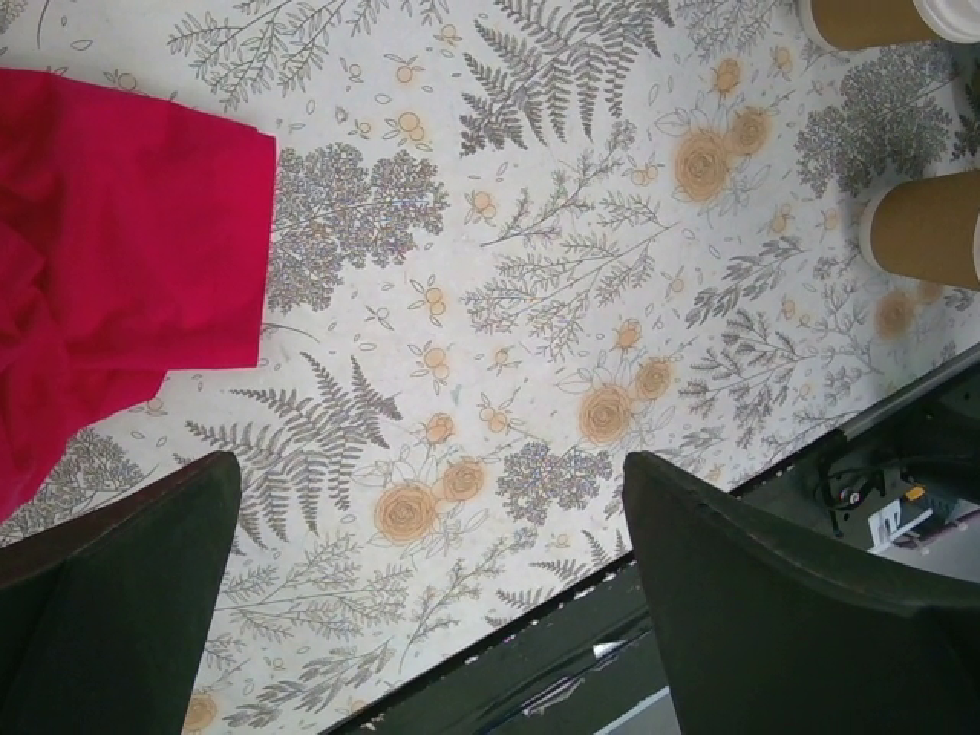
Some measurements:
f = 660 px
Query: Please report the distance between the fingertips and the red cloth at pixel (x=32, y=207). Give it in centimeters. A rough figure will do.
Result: 25 cm
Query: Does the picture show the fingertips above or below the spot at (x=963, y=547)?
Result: Above
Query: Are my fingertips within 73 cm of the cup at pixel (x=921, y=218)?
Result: Yes
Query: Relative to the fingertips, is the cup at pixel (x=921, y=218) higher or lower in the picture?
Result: Higher
